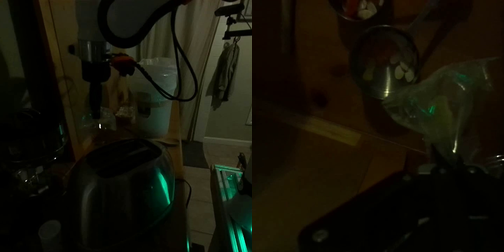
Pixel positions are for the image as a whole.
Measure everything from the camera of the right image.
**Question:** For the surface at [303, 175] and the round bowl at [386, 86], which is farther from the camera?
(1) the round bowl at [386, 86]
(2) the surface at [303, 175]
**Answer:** 1

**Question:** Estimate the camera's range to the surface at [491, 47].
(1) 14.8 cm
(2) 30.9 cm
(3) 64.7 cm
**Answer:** 2

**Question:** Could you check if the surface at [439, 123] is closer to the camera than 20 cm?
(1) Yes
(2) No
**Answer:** 1

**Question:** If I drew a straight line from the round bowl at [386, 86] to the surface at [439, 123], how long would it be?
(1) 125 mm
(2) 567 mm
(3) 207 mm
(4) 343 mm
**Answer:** 3

